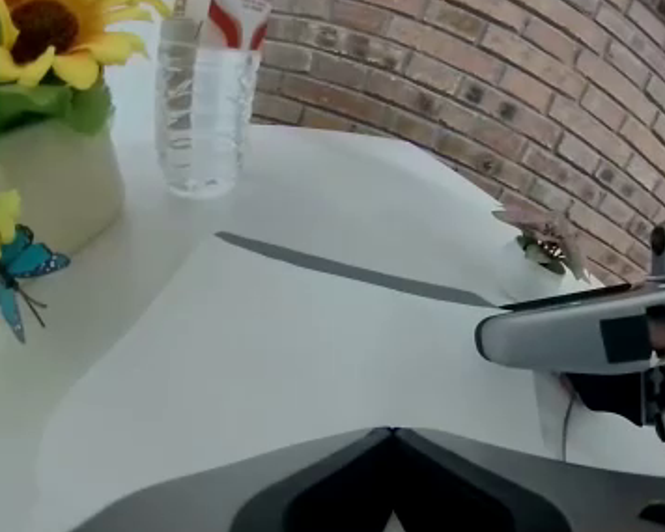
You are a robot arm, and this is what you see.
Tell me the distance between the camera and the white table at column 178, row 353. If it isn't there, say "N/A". About 12.2 cm.
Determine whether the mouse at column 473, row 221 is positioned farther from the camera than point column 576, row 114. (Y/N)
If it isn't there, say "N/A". N/A
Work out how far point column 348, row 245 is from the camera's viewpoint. About 21.6 cm.
